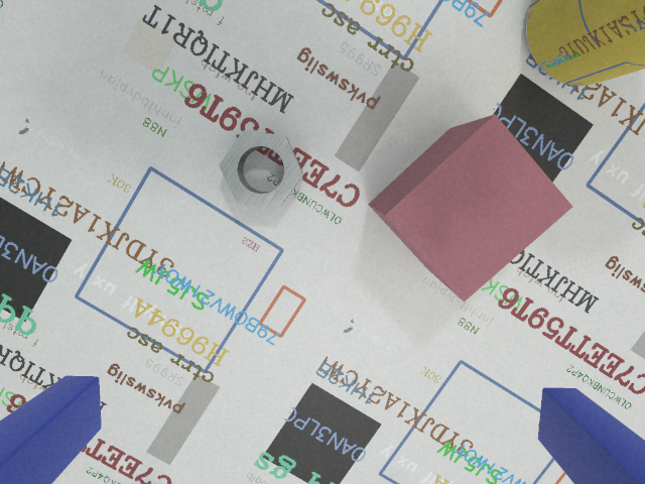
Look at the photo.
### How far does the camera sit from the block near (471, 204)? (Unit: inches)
6.7 inches

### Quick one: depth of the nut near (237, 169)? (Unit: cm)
20.4 centimeters

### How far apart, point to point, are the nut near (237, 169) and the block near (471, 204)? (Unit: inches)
3.9 inches

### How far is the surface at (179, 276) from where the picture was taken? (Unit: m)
0.228 meters

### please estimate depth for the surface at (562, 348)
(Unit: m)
0.237 meters

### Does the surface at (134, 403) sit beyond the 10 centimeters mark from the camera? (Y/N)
Y

